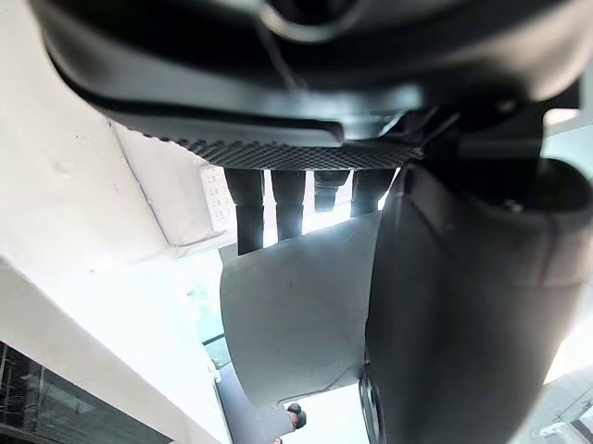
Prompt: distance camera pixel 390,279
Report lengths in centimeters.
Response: I'd estimate 6.5 centimeters.

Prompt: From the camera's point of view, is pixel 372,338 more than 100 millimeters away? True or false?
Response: false

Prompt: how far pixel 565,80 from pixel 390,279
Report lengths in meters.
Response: Close to 0.047 meters.

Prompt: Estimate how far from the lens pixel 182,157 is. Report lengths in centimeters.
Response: Maybe 69.5 centimeters.

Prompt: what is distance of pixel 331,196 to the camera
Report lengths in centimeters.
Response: Estimated at 13.0 centimeters.

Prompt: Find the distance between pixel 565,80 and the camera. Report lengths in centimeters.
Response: Around 4.3 centimeters.

